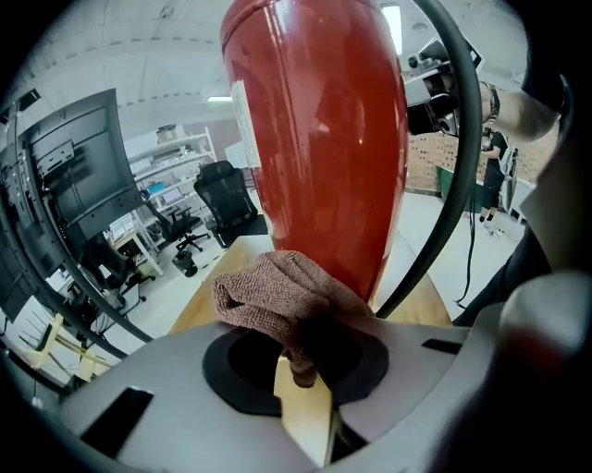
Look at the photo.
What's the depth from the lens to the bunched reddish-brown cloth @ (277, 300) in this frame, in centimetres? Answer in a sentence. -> That's 7.5 centimeters.
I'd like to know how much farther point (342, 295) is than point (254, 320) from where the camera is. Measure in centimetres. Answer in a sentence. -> It's 2.1 centimeters deeper.
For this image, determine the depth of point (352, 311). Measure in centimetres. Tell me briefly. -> Approximately 8.7 centimeters.
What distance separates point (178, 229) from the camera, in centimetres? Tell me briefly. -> Maybe 163.7 centimeters.
